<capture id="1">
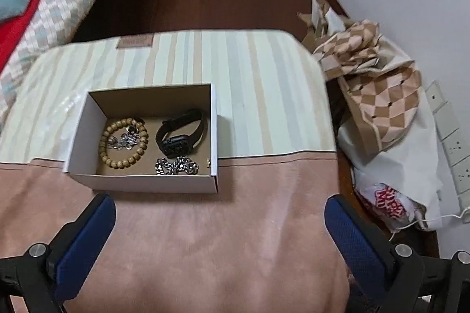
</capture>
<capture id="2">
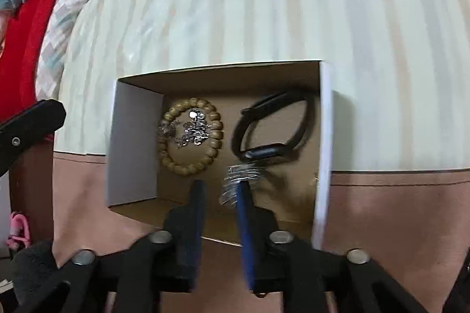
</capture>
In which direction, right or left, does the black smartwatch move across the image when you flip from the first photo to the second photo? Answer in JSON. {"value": "right"}
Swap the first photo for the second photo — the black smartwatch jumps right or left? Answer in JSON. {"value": "right"}
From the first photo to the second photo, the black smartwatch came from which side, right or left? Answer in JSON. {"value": "left"}
